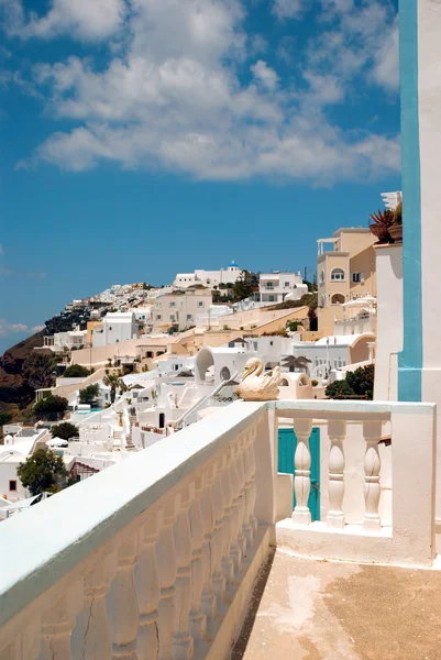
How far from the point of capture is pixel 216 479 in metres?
2.70

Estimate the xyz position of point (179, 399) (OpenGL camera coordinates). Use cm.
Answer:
(-269, -461, -3981)

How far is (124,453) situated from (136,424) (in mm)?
5342

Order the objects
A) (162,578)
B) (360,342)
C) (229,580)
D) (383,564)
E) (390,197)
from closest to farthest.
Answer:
1. (162,578)
2. (229,580)
3. (383,564)
4. (390,197)
5. (360,342)

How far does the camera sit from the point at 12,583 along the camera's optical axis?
1.07m

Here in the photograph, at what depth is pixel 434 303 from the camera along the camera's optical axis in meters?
4.62

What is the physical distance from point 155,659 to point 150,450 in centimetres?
67

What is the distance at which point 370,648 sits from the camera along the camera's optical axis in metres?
2.76

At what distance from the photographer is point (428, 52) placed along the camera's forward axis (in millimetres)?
4648

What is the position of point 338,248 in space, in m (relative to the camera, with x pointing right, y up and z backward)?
(11.09, 7.72, -56.88)

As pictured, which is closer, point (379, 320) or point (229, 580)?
point (229, 580)

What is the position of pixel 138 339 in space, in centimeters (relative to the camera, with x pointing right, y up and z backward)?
(-1064, -121, -7781)

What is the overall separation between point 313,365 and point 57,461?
661 inches

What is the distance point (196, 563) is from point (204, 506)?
0.23 meters

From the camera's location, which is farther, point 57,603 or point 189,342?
point 189,342

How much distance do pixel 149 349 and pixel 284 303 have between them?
17.3 meters

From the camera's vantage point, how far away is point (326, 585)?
3.43m

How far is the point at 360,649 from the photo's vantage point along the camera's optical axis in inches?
108

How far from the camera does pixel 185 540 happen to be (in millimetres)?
2145

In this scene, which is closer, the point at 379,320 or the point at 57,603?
the point at 57,603

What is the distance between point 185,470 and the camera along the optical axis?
2.07 m

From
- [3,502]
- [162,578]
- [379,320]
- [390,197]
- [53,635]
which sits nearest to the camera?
[53,635]

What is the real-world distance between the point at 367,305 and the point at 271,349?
864 cm
